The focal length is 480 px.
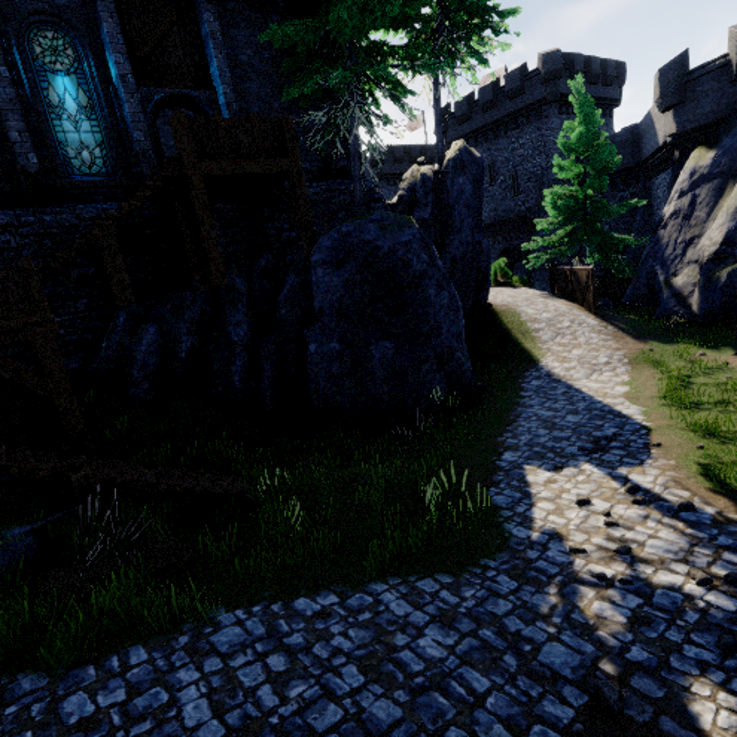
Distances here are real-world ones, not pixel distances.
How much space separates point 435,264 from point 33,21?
478 inches

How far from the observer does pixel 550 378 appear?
1672 cm

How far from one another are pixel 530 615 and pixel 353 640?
2.32 metres

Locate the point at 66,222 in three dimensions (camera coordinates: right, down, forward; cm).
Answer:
(-790, -376, 1231)

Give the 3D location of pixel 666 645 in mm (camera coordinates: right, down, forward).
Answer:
(3344, 3140, 5342)

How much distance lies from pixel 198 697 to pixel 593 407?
1199 cm

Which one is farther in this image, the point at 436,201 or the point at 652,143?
the point at 652,143

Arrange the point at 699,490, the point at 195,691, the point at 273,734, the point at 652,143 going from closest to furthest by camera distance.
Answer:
the point at 273,734
the point at 195,691
the point at 699,490
the point at 652,143

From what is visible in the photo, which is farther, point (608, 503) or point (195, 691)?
point (608, 503)

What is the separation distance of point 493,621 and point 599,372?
40.0ft

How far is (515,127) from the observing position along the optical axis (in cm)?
4079

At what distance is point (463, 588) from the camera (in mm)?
6683

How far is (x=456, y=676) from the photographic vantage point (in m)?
5.04

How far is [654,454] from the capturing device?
32.7 feet

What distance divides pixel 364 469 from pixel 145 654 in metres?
5.82

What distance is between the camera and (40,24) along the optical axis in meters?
12.5

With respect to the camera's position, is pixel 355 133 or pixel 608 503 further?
pixel 355 133

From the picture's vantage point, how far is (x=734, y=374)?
1397 centimetres

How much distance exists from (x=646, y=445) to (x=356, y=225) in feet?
29.4

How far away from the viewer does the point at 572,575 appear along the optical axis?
674 centimetres

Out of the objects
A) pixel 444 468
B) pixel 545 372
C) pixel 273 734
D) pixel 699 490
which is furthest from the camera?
pixel 545 372

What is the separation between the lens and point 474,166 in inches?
754

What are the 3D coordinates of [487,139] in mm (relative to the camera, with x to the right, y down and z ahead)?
(10055, -19443, 43033)
